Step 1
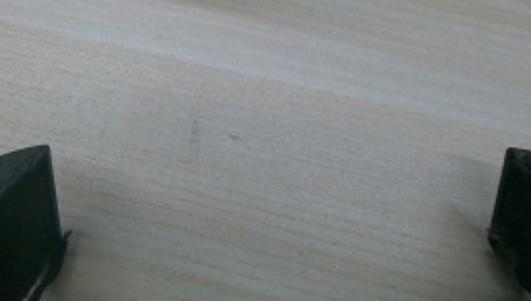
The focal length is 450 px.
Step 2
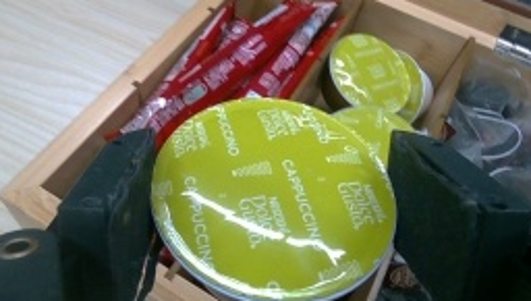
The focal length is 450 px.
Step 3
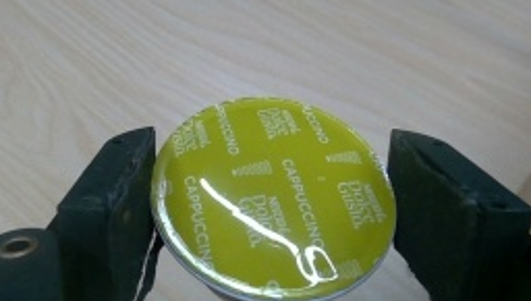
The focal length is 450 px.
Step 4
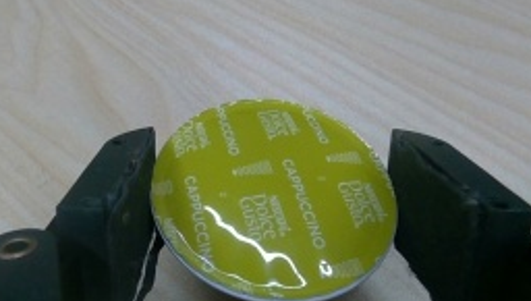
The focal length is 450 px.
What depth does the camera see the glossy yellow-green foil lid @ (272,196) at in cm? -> Somewhere near 8.2 cm.
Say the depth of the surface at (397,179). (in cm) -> Around 9.5 cm.
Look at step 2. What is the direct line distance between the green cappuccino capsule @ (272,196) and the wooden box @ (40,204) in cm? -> Somewhere around 13.6 cm.
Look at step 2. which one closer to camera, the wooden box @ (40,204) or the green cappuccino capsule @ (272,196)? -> Pretty sure it's the green cappuccino capsule.
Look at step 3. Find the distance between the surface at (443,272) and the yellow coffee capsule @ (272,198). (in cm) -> About 3.1 cm apart.
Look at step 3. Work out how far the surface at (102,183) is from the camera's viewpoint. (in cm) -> I'd estimate 7.2 cm.
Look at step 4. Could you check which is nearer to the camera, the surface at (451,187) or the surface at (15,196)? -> The nearer one is the surface at (451,187).
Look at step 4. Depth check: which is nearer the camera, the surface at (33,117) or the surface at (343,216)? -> That would be the surface at (343,216).
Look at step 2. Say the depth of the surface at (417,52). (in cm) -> It's about 29.8 cm away.
